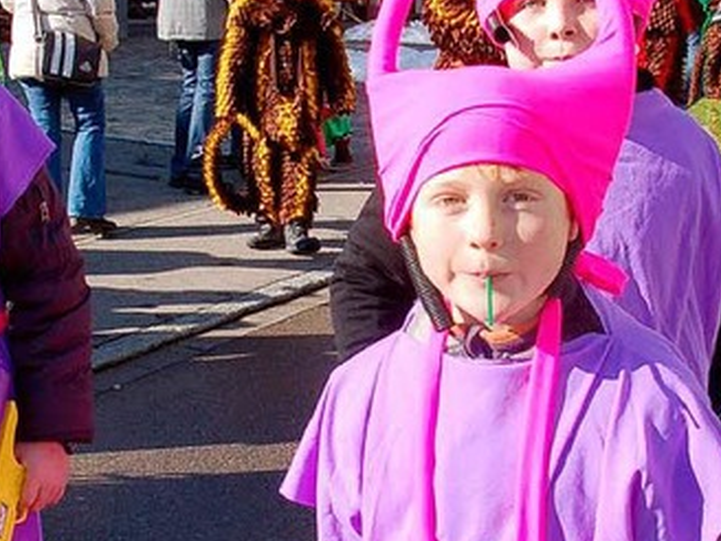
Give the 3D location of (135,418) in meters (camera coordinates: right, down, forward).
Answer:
(-0.80, 0.53, 6.49)

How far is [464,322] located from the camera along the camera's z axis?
2144 mm

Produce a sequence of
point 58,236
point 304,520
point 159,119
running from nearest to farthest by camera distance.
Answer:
1. point 58,236
2. point 304,520
3. point 159,119

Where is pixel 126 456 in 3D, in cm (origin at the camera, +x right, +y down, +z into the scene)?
(-78, 62, 604)

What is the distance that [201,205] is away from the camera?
1085cm

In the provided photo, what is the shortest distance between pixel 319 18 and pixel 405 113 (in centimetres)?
695

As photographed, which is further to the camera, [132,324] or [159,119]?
[159,119]

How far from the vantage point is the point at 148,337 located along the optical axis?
761cm

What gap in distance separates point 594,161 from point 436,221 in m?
0.20

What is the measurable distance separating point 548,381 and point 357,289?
1039mm

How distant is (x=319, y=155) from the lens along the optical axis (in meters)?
9.17

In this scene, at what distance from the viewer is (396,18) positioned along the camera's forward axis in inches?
88.4

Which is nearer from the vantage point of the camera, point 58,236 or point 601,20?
point 601,20

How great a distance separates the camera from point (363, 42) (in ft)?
48.7

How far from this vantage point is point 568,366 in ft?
6.99

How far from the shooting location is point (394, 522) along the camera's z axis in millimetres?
2167

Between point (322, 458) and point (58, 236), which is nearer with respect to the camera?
point (322, 458)

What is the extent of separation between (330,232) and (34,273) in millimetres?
7257

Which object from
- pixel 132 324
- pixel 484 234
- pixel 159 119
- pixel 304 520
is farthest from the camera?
pixel 159 119

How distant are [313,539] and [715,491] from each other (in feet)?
10.9

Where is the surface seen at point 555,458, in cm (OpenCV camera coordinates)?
(22, 21, 209)

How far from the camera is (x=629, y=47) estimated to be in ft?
7.15

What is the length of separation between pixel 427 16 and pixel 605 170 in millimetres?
1414
